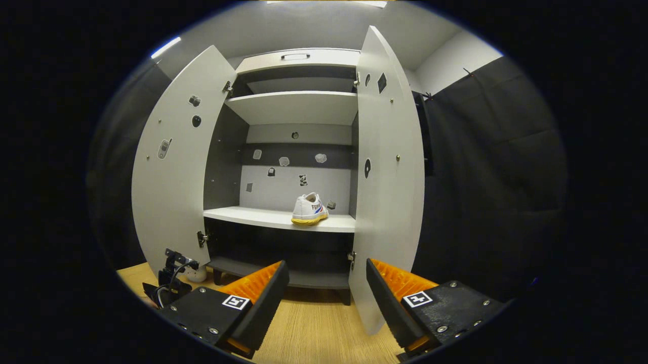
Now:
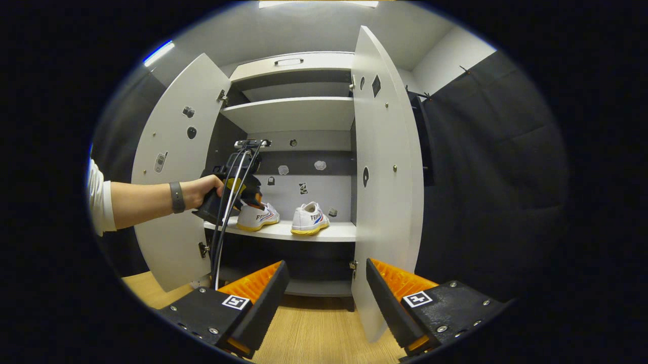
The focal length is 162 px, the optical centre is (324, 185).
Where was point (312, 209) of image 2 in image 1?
[312, 199]
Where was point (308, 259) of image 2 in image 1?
[305, 250]
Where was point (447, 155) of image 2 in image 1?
[445, 154]
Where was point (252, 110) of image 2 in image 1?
[257, 102]
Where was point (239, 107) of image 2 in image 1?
[243, 99]
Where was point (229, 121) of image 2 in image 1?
[233, 112]
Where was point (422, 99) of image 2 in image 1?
[424, 98]
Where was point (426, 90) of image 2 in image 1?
[428, 90]
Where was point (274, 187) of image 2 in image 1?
[274, 178]
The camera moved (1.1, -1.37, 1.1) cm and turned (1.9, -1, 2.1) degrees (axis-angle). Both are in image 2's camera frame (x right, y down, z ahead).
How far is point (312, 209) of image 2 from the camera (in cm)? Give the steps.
In image 1: (312, 199)
Lens distortion: small
Without the rotation = (312, 199) rotated by (-1.9, 1, -2.1) degrees = (315, 205)
Parallax in y = 205 − 209 = -4 px, too small to triangulate
Estimated depth ≈ 48.3 cm
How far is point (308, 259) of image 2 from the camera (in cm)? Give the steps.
In image 1: (305, 250)
Lens distortion: too large to triangulate
Estimated depth ≈ 62.9 cm
